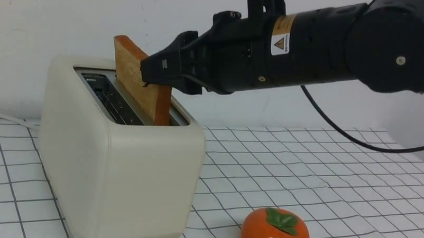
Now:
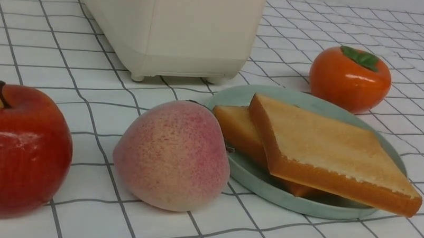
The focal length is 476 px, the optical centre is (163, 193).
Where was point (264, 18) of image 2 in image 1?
[209, 155]
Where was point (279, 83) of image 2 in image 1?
[217, 237]
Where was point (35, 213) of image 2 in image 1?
out of view
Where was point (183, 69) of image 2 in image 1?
out of view
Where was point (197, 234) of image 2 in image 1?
out of view
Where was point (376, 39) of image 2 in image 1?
[310, 167]
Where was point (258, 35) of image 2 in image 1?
[202, 178]
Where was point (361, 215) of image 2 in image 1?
out of view
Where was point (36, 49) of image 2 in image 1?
[0, 225]
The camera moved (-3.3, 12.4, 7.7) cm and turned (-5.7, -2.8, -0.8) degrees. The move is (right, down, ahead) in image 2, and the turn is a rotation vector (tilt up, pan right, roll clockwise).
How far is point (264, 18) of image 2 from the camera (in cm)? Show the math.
Match in image 1: (209, 155)
Lens distortion: small
With the camera's turn undone = (209, 155) rotated by (5.7, 2.8, 0.8) degrees = (234, 107)
Disparity in y = 107 - 18 = 89 px
Pixels from centre = 107 - 193 = -86 px
Depth = (focal length · move down - pixels from centre · move ahead) / disparity = (476 · 12.4 - (-86) · 7.7) / 89 = (5902.4 - (-662.2)) / 89 = 6564.6 / 89 = 73.8 cm
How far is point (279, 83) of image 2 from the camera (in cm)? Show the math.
Match in image 1: (217, 237)
Lens distortion: small
With the camera's turn undone = (217, 237) rotated by (5.7, 2.8, 0.8) degrees = (240, 191)
Disparity in y = 191 - 83 = 108 px
Pixels from centre = 191 - 193 = -2 px
Depth = (focal length · move down - pixels from centre · move ahead) / disparity = (476 · 12.4 - (-2) · 7.7) / 108 = (5902.4 - (-15.4)) / 108 = 5917.8 / 108 = 54.8 cm
